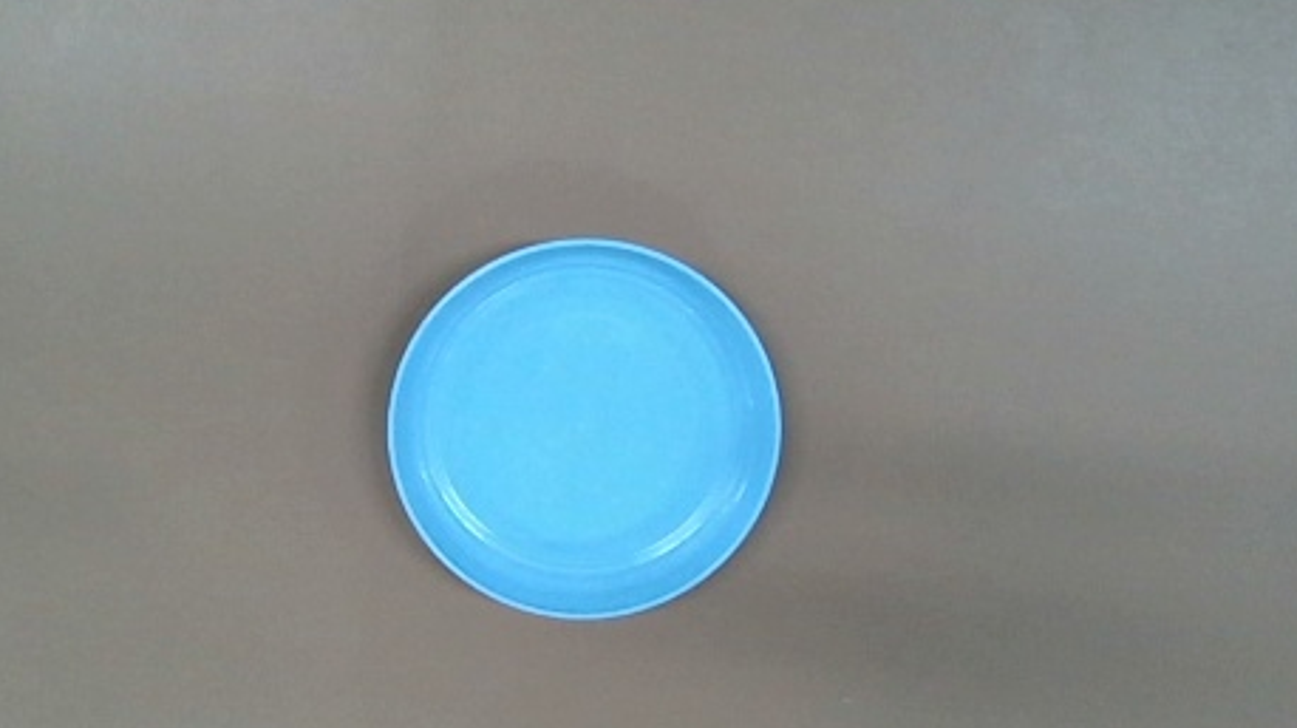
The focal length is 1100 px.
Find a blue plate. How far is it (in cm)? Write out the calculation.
Location: (584, 429)
Opposite edges: (386, 429), (783, 429)
Size in pixels = 783 - 386 = 397 px
True size ≈ 20.1 cm
Distance = focal length × true size / size in pixels = 1100 × 20.1 / 397 = 55.7 cm
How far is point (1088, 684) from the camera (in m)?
0.60
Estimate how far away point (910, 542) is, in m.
0.58
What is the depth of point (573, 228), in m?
0.55
